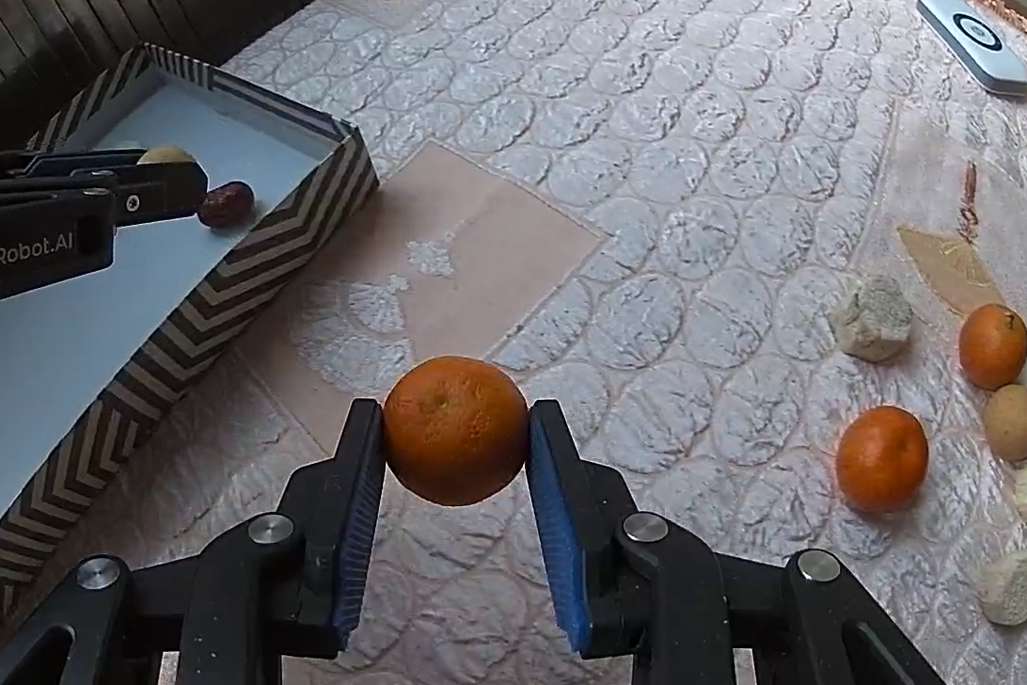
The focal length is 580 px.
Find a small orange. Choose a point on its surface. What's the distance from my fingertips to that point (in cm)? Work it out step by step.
Where the fingertips would meet: at (448, 430), depth ~ 12.9 cm
Small orange: at (457, 416), depth ~ 11.2 cm
Ahead = object depth - fingertip depth = 11.2 - 12.9 = -1.7 cm
Right of the fingertips ~ 0.2 cm
Down from the fingertips ~ -0.8 cm
Distance = sqrt(ahead**2 + right**2 + down**2) = sqrt((-1.7)**2 + 0.2**2 + (-0.8)**2) = 1.9 cm
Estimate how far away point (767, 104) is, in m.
0.25
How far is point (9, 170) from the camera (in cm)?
15.3
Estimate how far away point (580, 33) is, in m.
0.30
